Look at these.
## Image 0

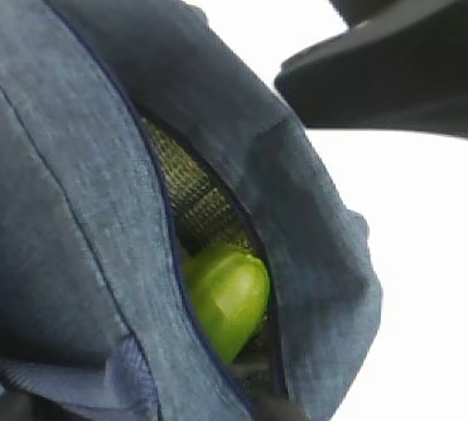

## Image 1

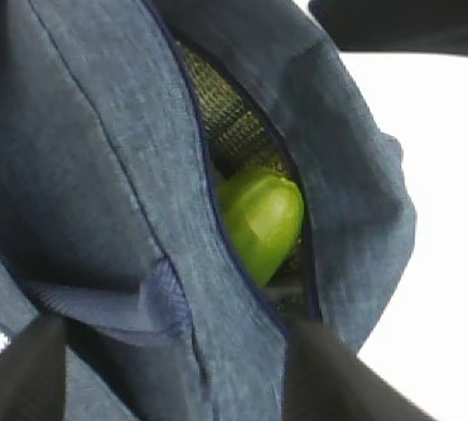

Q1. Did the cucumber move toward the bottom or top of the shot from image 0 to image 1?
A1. Top.

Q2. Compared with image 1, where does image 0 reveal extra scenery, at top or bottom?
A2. Top.

